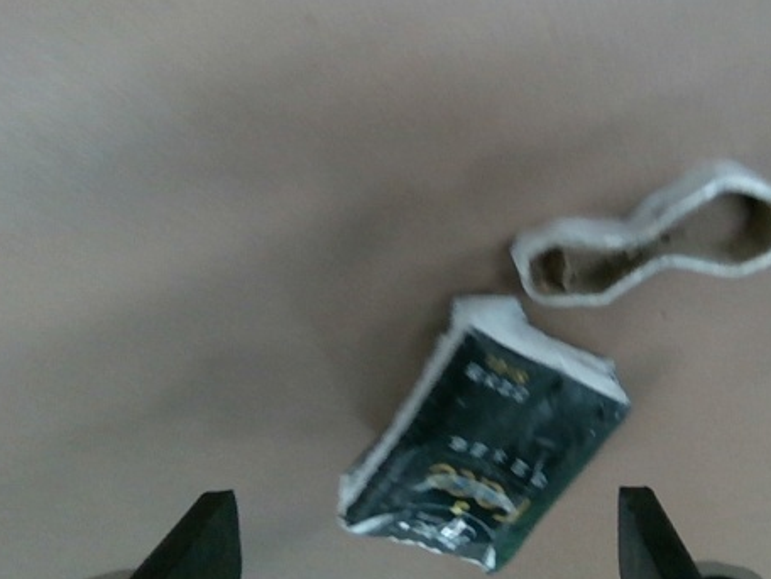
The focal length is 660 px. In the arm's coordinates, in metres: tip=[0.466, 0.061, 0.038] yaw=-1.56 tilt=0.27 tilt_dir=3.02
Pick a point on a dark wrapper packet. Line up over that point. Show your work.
Dark wrapper packet: pixel (511, 408)
Spot straight below the gripper: (436, 447)
Error right in the image ≈ 0.021 m
Error up in the image ≈ 0.013 m
Image right, in the arm's axes = (cos(yaw), sin(yaw)) = (cos(-1.56), sin(-1.56)) = (0.011, -1.000)
Image up, in the arm's axes = (-sin(yaw), cos(yaw)) = (1.000, 0.011)
Move = error right × image right + error up × image up = 0.021 × (0.011, -1.000) + 0.013 × (1.000, 0.011) = (0.013, -0.021) m
Goal = tip + move = (0.466, 0.061) + (0.013, -0.021) = (0.479, 0.040) m
Length of the move = √(0.013² + (-0.021)²) = 0.025 m
Lined up before moving (within 0.02 m)? 0.025 ≥ 0.02, so no
